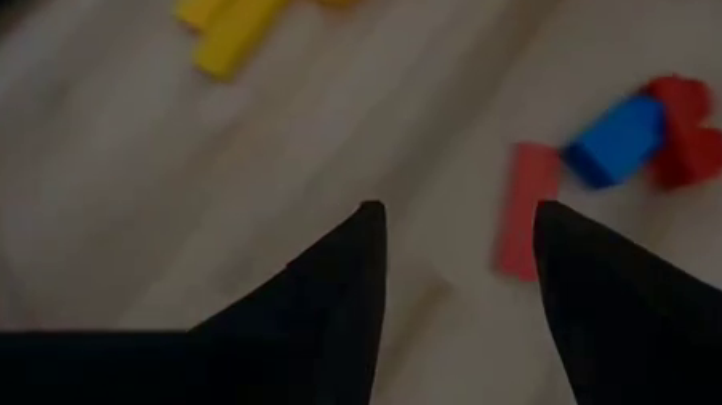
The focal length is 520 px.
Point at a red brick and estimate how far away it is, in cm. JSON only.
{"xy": [692, 133], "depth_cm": 28.9}
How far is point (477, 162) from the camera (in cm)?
30.9
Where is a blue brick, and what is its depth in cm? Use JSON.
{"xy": [613, 141], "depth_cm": 28.4}
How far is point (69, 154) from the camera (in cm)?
29.3
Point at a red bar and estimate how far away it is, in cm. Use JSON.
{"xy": [522, 207], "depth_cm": 29.0}
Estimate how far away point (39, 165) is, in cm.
29.0
